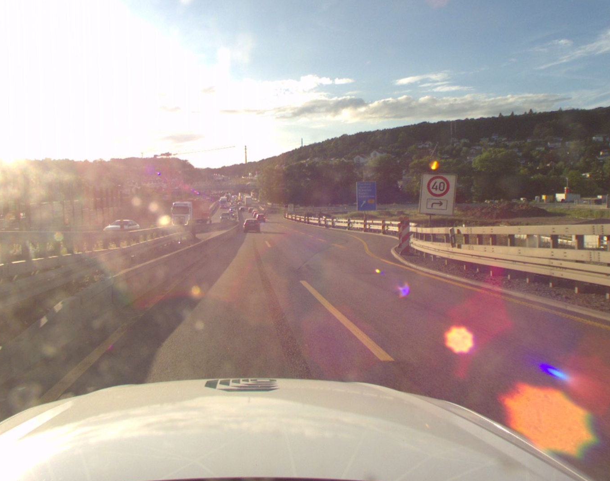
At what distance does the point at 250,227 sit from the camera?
4373cm

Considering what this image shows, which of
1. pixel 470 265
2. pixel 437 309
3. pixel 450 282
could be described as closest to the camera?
pixel 437 309

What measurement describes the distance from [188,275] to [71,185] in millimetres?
45685

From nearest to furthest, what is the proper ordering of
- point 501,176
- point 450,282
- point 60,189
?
point 450,282 → point 501,176 → point 60,189

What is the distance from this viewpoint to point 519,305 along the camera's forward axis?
8.43 m

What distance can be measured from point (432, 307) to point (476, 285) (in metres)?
3.07

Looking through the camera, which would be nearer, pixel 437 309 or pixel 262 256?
pixel 437 309

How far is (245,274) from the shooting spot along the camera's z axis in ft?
40.1

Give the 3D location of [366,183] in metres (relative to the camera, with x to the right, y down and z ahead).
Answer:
(6.02, -5.91, 46.79)

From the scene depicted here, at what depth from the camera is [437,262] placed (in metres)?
15.5

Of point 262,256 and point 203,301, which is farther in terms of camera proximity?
point 262,256

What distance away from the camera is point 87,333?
562 cm

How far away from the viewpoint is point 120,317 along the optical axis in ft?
21.7

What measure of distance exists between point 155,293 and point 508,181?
44.9ft

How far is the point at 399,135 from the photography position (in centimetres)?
1778

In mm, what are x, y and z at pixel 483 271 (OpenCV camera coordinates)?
(4511, 760, 12365)

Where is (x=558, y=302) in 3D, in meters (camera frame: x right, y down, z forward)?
(4.24, 1.02, 8.40)

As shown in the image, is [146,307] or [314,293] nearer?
[146,307]

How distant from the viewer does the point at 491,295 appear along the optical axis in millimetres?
9518

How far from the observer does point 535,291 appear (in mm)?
9513

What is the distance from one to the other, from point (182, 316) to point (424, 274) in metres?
7.79

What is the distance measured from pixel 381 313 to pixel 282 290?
2.81 metres

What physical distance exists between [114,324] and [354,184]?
41722 mm
